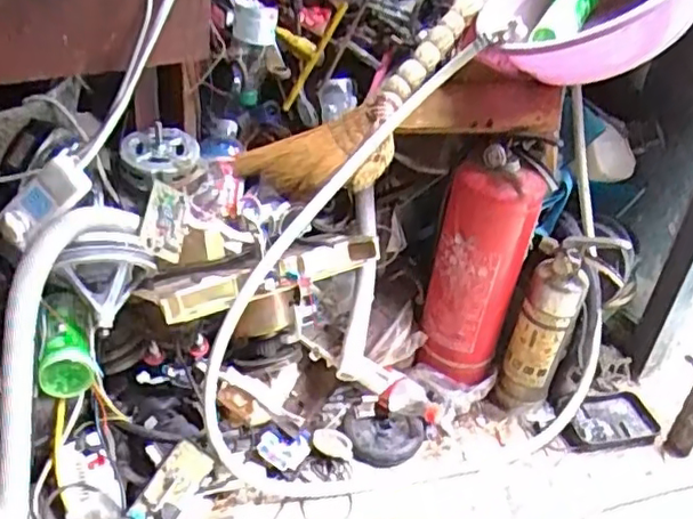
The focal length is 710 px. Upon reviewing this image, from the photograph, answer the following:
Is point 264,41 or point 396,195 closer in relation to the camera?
point 264,41

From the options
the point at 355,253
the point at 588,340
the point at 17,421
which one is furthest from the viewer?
the point at 588,340

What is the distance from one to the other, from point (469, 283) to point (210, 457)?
1.616 feet

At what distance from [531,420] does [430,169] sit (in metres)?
0.473

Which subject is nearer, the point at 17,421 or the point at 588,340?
the point at 17,421

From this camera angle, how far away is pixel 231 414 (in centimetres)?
106.2

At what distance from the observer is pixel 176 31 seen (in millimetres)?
839

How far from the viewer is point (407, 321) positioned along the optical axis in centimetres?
123.8

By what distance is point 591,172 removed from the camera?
1.245 meters

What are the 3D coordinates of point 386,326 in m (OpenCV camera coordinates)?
(0.068, 0.115, 1.205)

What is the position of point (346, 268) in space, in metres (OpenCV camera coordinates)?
(0.000, 0.014, 1.074)

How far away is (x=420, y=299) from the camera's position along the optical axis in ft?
4.269

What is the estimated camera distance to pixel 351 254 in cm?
108.7

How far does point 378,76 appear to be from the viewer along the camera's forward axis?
4.310 ft

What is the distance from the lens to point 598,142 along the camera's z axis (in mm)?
1209

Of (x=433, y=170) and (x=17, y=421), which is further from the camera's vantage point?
(x=433, y=170)

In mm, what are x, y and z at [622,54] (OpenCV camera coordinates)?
(390, -290, 1002)

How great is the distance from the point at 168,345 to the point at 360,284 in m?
0.306

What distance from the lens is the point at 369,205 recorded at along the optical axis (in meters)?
1.224

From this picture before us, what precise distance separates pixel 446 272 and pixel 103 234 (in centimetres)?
54.9

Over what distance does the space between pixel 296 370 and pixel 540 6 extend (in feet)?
2.393

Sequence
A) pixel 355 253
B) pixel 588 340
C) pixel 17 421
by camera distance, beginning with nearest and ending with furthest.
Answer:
pixel 17 421 < pixel 355 253 < pixel 588 340

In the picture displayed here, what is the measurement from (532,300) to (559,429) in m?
0.235
